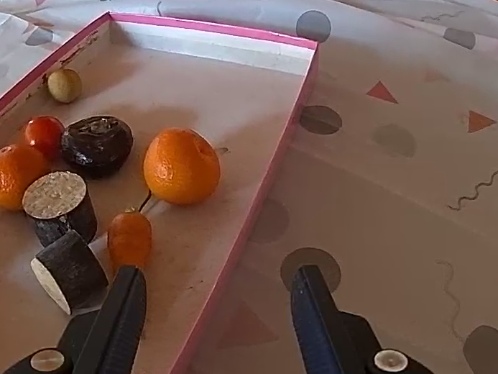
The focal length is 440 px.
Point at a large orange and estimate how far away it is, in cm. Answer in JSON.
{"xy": [181, 165], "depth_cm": 21.9}
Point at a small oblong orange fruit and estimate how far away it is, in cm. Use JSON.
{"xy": [128, 237], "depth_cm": 20.5}
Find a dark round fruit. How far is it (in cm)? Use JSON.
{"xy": [96, 146], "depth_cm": 24.8}
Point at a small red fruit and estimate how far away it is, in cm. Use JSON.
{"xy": [44, 135], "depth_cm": 25.8}
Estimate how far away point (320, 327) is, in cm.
8.7
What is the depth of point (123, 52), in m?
0.366
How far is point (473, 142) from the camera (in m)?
0.285
